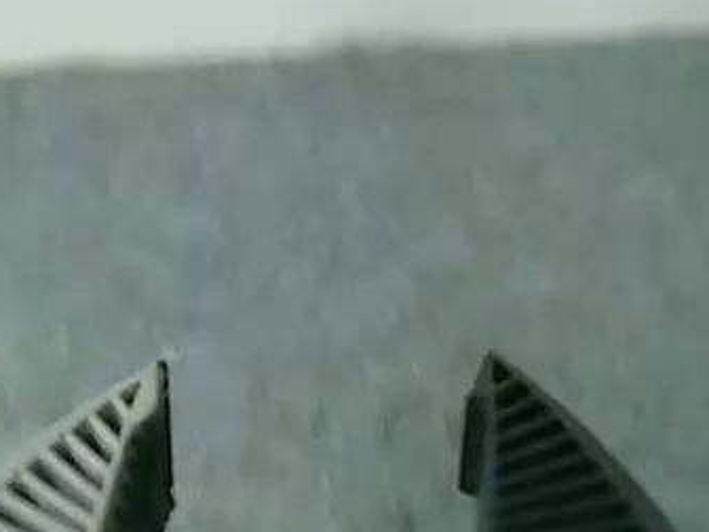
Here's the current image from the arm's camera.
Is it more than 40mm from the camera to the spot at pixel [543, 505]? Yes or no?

Yes.

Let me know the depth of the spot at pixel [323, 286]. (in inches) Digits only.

14.4

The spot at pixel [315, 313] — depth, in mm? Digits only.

359

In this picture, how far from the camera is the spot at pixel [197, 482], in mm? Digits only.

325

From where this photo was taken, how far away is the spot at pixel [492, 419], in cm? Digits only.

11.6

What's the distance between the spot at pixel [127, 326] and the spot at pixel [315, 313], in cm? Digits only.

7.1

